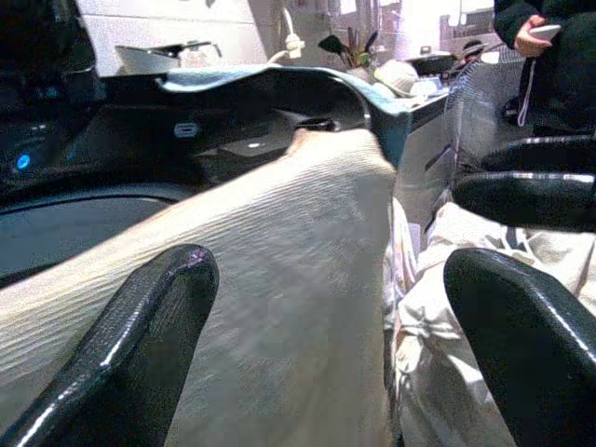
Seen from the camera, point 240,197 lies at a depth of 15 cm.
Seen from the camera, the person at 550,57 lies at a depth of 89 cm.
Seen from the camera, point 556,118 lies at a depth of 91 cm.
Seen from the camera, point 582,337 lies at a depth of 6 cm.
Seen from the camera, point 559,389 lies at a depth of 6 cm.
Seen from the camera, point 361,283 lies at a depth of 24 cm.
